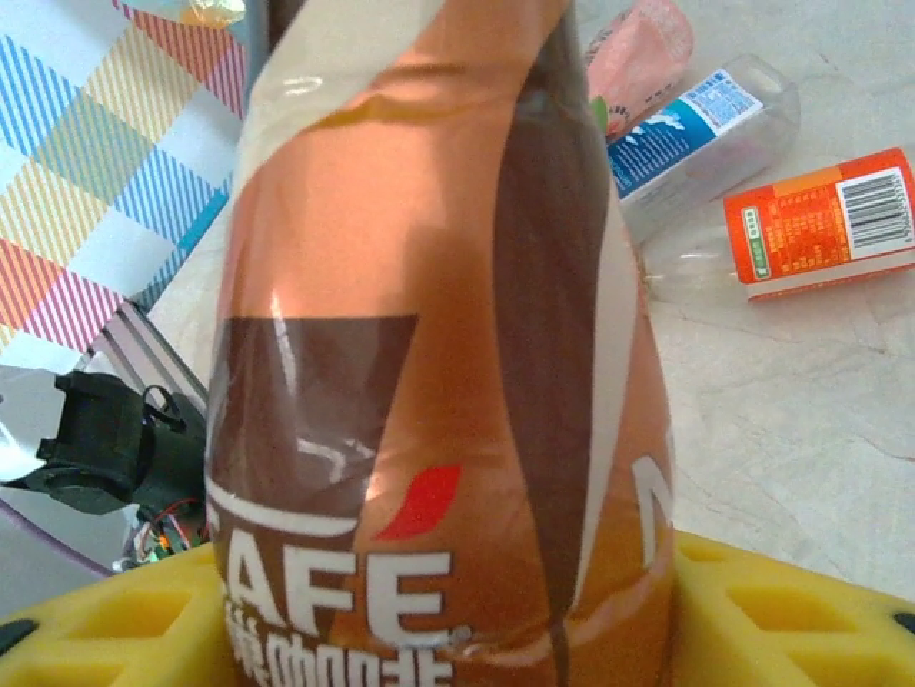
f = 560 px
### If the brown coffee bottle seen at (429, 329) is going to bump into the pink bottle seen at (644, 50) by moving sideways, it has to move which way in the picture, left or right?
right

### A vertical line starts at the photo's centre and slides sideways. To cross the orange-labelled bottle seen at (822, 229) before reaching a side edge, which way should it slide, left or right?
right

### If you packed items into a bag while scanning the picture left to right, would the orange-labelled bottle seen at (822, 229) go in after the brown coffee bottle seen at (429, 329)?
yes

### Which of the brown coffee bottle seen at (429, 329) or the pink bottle seen at (644, 50) sits with a smaller gap to the image's upper border?
the pink bottle

### To bring the camera into contact with one of the orange-labelled bottle seen at (822, 229) or the brown coffee bottle seen at (429, 329), which needs less travel?
the brown coffee bottle

### Would a camera move just long enough to touch the pink bottle seen at (644, 50) be too short to touch the brown coffee bottle seen at (429, 329)?
no

